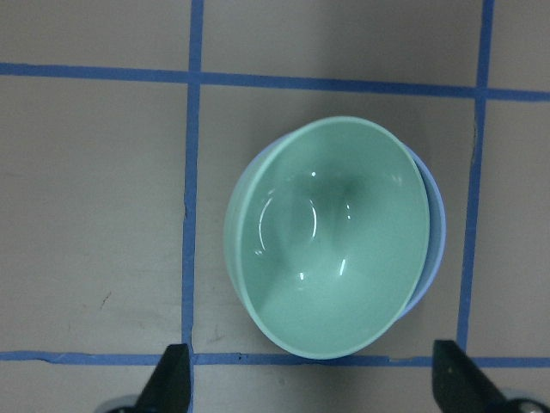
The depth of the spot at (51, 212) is 32.9 cm.
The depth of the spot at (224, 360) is 34.7 cm.
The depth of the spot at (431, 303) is 35.2 cm.
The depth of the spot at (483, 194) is 34.6 cm.
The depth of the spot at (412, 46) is 33.2 cm.
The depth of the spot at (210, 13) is 32.3 cm.
